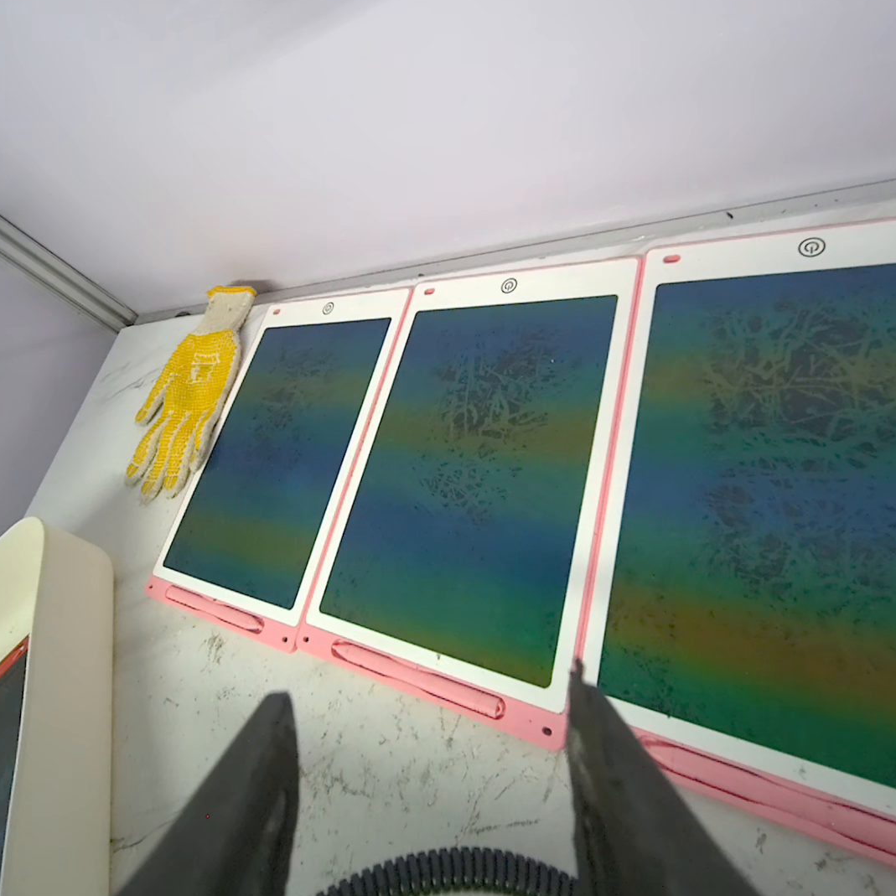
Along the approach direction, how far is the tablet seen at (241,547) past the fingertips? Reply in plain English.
Counting only the direction the gripper points, the tablet seen at (241,547) is ahead of the jaw tips by 29.6 centimeters.

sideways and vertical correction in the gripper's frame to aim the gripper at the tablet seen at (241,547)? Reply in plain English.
To line the gripper up with the tablet seen at (241,547) in its own frame, it should move 15.1 centimeters to the left and 21.7 centimeters down.

